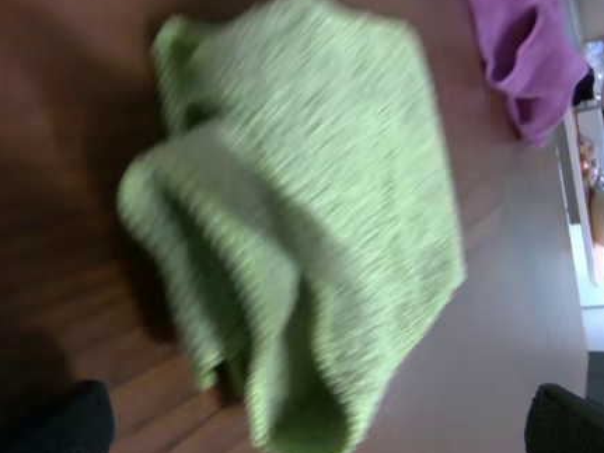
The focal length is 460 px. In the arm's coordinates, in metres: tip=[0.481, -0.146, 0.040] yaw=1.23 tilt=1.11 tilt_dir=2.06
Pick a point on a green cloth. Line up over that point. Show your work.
Green cloth: at (287, 202)
Spot straight below the gripper: (171, 394)
Error right in the picture ≈ -0.003 m
Error up in the picture ≈ 0.045 m
Picture right, in the arm's axes = (cos(yaw), sin(yaw)) = (cos(1.23), sin(1.23)) = (0.334, 0.942)
Picture up, in the arm's axes = (-sin(yaw), cos(yaw)) = (-0.942, 0.334)
Move = error right × picture right + error up × picture up = -0.003 × (0.334, 0.942) + 0.045 × (-0.942, 0.334) = (-0.043, 0.012) m
Target = tip + move = (0.481, -0.146) + (-0.043, 0.012) = (0.438, -0.134) m
Distance to move = √((-0.043)² + 0.012²) = 0.045 m
Lined up before the move (within 0.02 m)? 0.045 ≥ 0.02, so no
